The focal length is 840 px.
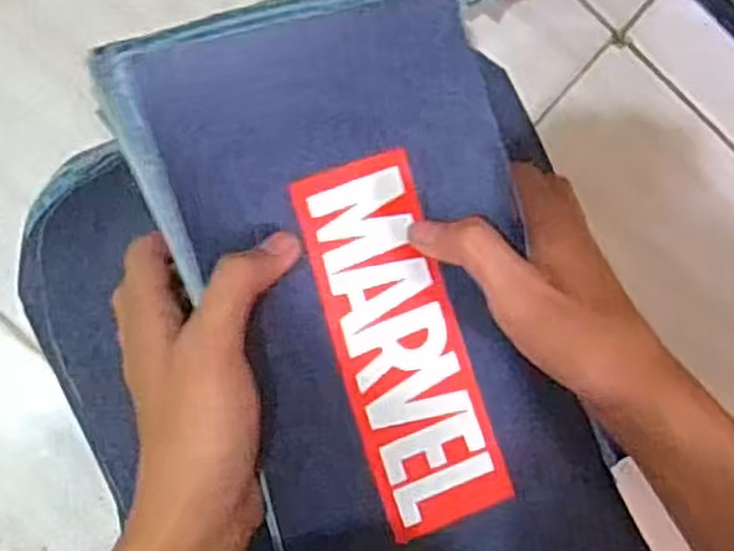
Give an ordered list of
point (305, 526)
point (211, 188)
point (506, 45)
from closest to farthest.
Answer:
point (211, 188) < point (305, 526) < point (506, 45)

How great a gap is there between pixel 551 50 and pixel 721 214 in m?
0.156

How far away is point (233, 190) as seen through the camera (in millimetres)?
336

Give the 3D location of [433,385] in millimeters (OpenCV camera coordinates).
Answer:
(31, 51, 386)

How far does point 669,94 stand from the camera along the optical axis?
0.552 meters

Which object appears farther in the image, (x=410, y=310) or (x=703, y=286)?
(x=703, y=286)

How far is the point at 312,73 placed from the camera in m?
0.354

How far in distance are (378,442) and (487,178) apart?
131 millimetres

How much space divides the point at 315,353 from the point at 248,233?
0.063 metres

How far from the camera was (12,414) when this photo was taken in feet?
1.671

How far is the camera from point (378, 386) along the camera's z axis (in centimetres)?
37.8

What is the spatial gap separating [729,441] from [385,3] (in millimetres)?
238

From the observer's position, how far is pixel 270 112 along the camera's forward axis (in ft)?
1.134

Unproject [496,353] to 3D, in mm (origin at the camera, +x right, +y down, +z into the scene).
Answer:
(61, 37, 390)

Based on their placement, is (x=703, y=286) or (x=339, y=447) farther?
(x=703, y=286)

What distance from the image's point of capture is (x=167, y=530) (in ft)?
1.026

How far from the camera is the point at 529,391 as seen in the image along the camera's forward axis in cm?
39.3

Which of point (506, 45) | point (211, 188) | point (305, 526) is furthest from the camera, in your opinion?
point (506, 45)

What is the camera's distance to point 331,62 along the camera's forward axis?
14.10 inches

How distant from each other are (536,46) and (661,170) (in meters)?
0.115

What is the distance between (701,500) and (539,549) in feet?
0.259

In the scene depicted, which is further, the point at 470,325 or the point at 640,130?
the point at 640,130

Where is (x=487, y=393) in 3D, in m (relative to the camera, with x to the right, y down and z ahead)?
(0.056, 0.056, 0.391)
